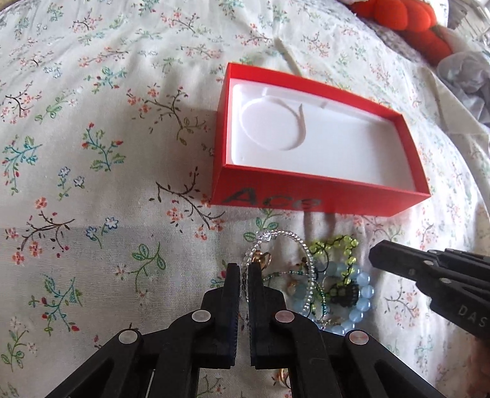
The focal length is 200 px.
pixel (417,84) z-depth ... 0.397 m
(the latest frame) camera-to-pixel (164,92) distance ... 0.191 m
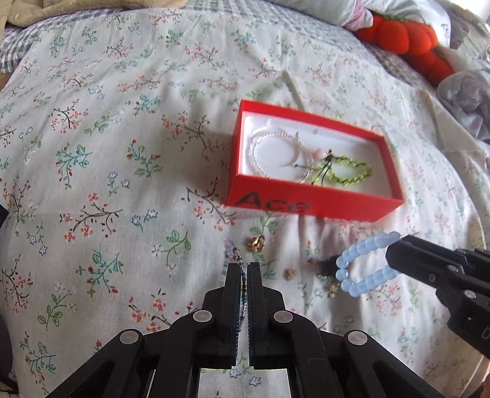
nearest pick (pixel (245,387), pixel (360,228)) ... pixel (245,387)
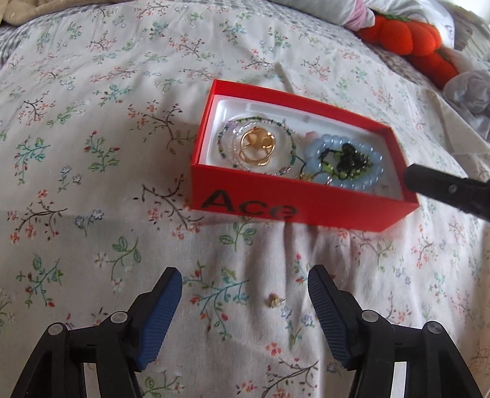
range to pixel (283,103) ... 0.193 m
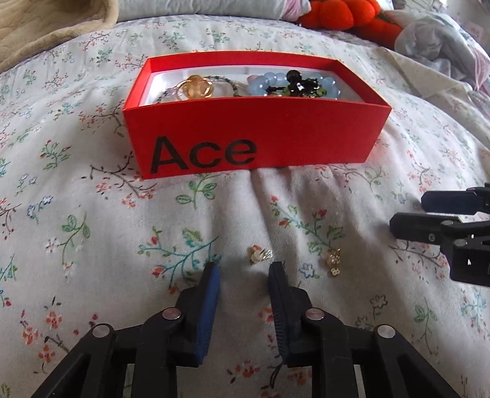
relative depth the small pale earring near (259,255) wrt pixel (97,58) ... -0.178 m
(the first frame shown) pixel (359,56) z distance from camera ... 0.352 m
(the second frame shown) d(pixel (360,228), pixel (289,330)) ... 0.213 m
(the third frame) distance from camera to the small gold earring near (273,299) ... 0.157 m
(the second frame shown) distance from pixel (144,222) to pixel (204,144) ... 0.107 m
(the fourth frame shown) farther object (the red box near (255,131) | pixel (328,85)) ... pixel (328,85)
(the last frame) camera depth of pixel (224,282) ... 0.114 m
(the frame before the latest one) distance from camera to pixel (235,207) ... 0.174 m
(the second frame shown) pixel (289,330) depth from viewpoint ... 0.070 m
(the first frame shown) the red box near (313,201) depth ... 0.166 m
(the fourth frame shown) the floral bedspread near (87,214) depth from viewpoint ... 0.122 m
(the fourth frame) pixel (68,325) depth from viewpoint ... 0.081 m
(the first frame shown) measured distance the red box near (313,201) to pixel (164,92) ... 0.160 m
